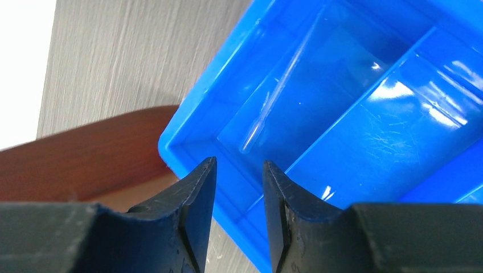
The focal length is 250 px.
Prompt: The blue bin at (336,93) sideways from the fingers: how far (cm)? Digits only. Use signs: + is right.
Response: 8.6

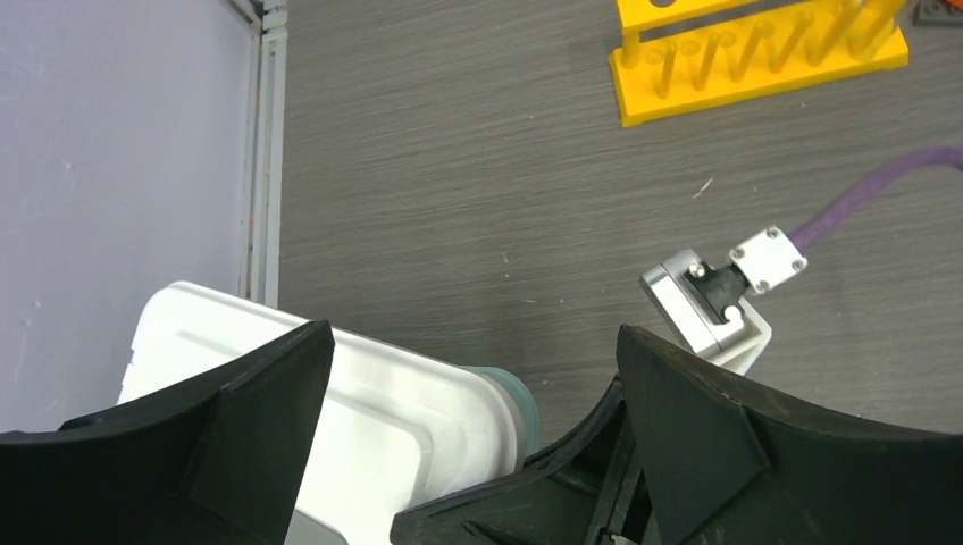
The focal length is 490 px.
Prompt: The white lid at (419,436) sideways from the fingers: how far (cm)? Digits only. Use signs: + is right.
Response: -2.4

